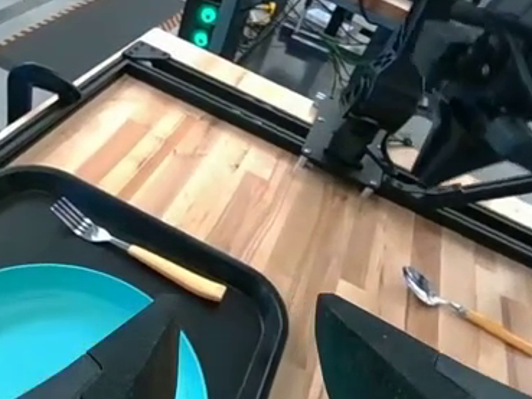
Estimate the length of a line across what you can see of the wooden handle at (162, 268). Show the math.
Actual size ≈ 11.0 cm
Opposite edges: (128, 252), (222, 296)
Size in pixels = √((222 - 128)² + (296 - 252)²) = 104 px
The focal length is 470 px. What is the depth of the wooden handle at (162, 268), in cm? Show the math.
Distance from the camera = focal length · actual size / size in pixels = 470 · 11.0 / 104 = 49.7 cm
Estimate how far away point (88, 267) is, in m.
0.478
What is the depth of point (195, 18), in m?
2.090
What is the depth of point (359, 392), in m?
0.082
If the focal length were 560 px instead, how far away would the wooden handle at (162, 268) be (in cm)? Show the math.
Distance from the camera = focal length · actual size / size in pixels = 560 · 11.0 / 104 = 59.2 cm
